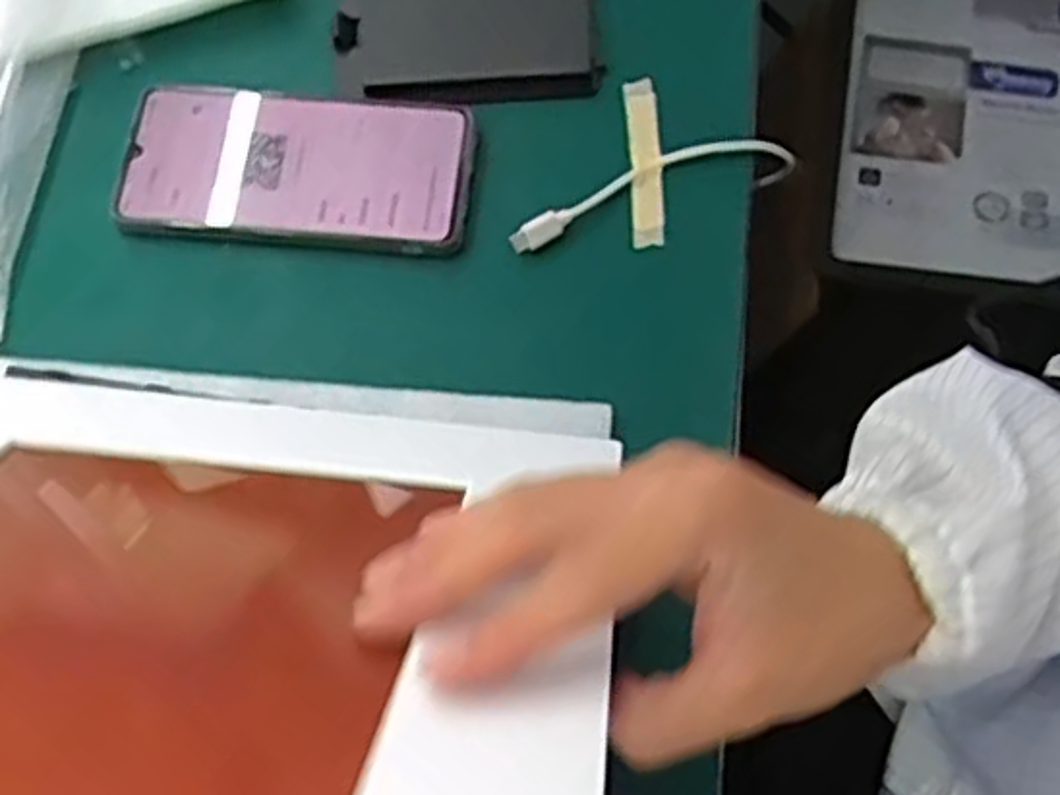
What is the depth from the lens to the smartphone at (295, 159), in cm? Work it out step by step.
Opposite edges: (126, 155), (472, 183)
Real span across the line of sight ≈ 14.8 cm
Span in the image = √((472 − 126)² + (183 − 155)²) = 347 px
Focal length ≈ 1080 px
Distance = focal length × real span ÷ span in the image = 1080 × 14.8 ÷ 347 = 46.1 cm
